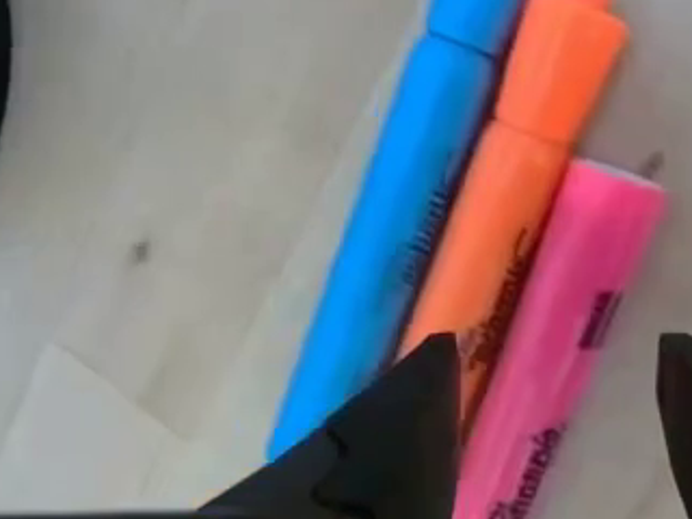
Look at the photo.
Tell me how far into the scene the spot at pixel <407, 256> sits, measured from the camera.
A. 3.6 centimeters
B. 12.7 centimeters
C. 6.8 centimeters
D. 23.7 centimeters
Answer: B
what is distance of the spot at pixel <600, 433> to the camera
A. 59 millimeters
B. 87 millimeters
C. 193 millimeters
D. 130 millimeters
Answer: D
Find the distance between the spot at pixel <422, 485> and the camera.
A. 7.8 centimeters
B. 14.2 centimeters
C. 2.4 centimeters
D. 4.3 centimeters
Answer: A
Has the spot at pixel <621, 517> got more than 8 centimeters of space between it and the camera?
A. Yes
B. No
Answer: A
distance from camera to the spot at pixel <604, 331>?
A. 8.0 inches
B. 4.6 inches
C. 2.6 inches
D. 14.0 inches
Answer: B
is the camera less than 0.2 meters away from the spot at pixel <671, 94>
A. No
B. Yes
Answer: B
